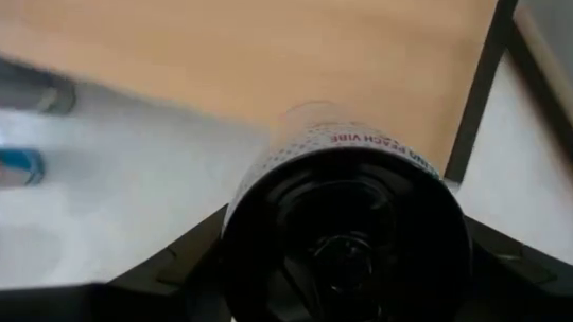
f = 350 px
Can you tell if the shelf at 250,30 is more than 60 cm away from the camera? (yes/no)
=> No
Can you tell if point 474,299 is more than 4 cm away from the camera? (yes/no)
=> Yes
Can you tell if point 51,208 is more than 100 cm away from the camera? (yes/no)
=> No
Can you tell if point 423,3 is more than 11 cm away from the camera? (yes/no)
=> Yes
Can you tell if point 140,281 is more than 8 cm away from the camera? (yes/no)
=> No
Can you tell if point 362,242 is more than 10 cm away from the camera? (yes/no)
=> No
